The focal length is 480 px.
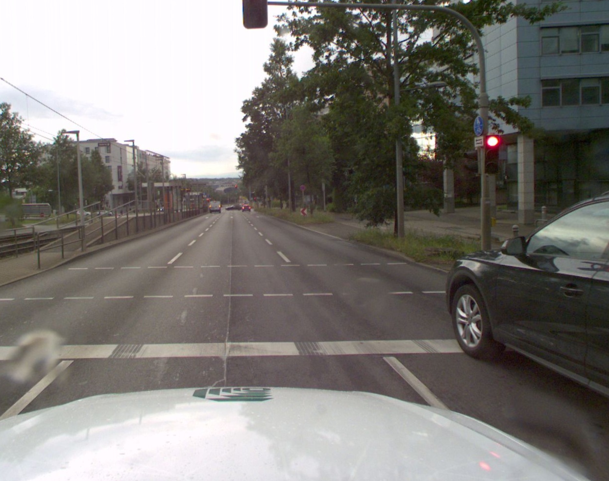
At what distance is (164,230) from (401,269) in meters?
21.0

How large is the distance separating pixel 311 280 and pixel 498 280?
5605 mm

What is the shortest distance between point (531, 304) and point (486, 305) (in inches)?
27.4

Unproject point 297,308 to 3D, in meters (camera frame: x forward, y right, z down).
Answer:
(7.36, -0.17, 1.01)

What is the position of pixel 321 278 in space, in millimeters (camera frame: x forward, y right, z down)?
(10235, 266, 782)

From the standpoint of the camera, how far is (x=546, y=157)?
42413 millimetres

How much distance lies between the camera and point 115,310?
6.86m

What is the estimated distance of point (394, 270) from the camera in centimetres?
1148

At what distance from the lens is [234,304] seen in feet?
24.3

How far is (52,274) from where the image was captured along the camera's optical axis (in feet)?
35.2

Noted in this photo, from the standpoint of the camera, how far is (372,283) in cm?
979

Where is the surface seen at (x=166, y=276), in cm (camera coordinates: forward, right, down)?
(1022, -310, 80)

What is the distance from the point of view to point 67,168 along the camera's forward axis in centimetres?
6818

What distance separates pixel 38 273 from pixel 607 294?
11206 mm

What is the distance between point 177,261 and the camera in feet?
43.6

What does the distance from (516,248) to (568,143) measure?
40.3 m

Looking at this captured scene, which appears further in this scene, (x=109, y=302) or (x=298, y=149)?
(x=298, y=149)

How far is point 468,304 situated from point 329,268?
21.8 feet

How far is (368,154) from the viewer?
1855 cm

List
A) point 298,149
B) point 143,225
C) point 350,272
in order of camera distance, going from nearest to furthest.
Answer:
point 350,272, point 143,225, point 298,149

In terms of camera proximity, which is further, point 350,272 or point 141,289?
point 350,272

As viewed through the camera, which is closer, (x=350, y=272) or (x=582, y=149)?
(x=350, y=272)

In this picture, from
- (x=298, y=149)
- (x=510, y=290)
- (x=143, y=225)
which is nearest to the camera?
(x=510, y=290)
